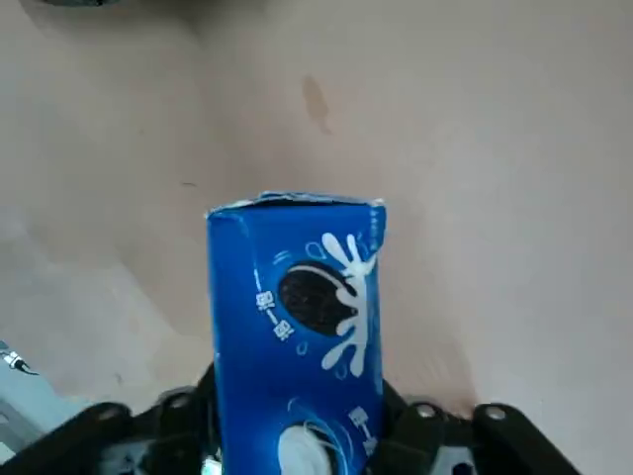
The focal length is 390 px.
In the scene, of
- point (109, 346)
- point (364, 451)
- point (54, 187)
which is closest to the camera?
point (364, 451)

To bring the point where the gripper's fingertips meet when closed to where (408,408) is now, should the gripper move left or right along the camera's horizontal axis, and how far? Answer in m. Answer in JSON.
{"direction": "right", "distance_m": 0.033}

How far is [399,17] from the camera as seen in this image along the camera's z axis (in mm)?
401

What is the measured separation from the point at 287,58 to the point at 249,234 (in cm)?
39.3

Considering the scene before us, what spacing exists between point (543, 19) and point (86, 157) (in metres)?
0.568

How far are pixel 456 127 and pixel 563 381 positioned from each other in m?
0.487

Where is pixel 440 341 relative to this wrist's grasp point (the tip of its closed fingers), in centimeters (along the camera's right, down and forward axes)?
(20.7, 11.0, 46.5)

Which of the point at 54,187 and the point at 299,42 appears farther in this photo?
the point at 54,187

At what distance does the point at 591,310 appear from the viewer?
0.566 m

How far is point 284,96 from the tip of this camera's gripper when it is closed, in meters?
0.371

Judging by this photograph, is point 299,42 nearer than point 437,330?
Yes

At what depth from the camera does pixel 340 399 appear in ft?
0.338

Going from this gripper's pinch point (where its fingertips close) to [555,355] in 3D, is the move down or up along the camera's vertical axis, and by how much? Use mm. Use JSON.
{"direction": "down", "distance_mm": 132}

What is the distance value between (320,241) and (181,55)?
433mm

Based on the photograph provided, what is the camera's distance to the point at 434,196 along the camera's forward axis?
49.8cm

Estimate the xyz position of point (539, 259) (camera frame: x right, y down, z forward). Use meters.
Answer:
(0.308, 0.023, 0.531)

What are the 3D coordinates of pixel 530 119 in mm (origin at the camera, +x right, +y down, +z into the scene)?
(246, -143, 440)

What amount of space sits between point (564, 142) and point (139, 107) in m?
0.514

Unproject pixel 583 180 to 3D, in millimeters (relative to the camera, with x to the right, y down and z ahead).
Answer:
(328, -77, 471)

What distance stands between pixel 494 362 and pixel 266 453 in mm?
629

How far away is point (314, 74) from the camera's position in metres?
0.437

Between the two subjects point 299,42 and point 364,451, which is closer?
point 364,451

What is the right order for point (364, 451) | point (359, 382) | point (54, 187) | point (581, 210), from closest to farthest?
point (364, 451), point (359, 382), point (581, 210), point (54, 187)

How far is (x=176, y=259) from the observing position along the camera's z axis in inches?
23.00

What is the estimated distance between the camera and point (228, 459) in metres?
0.105

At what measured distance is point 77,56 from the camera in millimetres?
447

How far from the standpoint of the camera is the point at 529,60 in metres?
0.410
